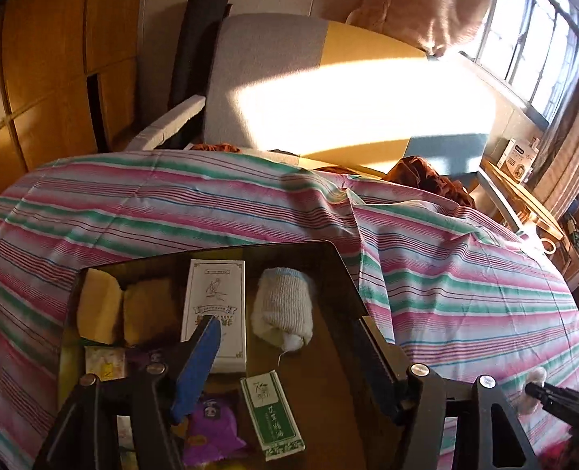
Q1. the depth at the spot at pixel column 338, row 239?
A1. Approximately 31.7 cm

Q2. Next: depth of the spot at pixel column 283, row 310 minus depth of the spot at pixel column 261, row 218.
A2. Approximately -13.7 cm

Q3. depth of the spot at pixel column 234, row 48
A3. Approximately 67.4 cm

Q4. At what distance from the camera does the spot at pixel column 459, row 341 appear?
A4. Approximately 25.0 cm

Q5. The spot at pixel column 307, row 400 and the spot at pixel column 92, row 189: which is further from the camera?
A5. The spot at pixel column 92, row 189

